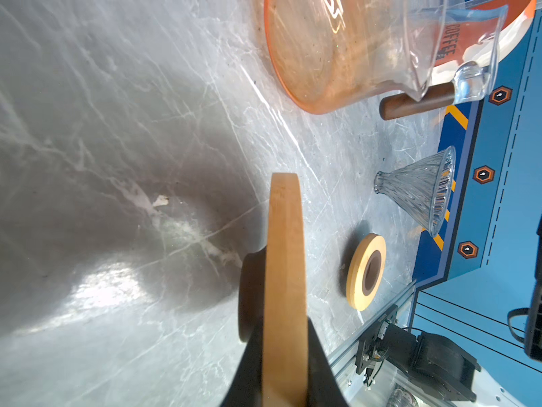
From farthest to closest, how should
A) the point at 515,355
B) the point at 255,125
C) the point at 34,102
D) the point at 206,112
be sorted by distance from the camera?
the point at 515,355 → the point at 255,125 → the point at 206,112 → the point at 34,102

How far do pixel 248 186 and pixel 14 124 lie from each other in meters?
0.11

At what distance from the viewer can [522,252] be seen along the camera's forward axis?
0.53 metres

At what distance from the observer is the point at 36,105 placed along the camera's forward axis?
89mm

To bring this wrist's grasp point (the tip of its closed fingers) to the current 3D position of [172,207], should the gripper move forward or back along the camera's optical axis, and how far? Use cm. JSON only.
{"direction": "forward", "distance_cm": 3.6}

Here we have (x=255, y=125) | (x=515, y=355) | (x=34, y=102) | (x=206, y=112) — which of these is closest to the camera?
(x=34, y=102)

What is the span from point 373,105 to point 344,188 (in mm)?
111

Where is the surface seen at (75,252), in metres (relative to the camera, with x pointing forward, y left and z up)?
(0.106, 0.086, -0.020)

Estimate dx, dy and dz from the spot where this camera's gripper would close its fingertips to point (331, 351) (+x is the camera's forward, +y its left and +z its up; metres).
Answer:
(0.226, -0.081, -0.146)

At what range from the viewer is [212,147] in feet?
0.46

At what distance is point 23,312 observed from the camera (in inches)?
3.85

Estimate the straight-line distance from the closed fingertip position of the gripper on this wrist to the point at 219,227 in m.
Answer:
0.08

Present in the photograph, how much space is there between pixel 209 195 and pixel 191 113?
4.5 centimetres

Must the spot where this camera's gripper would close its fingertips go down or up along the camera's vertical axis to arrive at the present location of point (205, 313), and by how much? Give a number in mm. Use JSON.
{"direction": "down", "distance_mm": 21}

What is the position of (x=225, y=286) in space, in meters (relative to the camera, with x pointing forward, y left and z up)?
(0.167, 0.032, -0.055)

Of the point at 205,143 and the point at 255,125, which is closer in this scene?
the point at 205,143

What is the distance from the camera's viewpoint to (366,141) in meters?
0.28

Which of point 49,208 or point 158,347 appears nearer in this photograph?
point 49,208

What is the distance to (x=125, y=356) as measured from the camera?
128 millimetres

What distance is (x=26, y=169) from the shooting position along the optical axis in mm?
91

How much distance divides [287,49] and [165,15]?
0.09 m

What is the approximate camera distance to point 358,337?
0.40 m

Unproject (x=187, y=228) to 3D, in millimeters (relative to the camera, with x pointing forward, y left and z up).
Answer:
(139, 50, -14)

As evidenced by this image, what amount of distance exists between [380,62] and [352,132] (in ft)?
0.44

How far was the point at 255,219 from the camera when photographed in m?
0.18

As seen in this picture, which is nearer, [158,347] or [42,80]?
[42,80]

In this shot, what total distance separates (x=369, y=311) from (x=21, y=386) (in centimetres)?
43.5
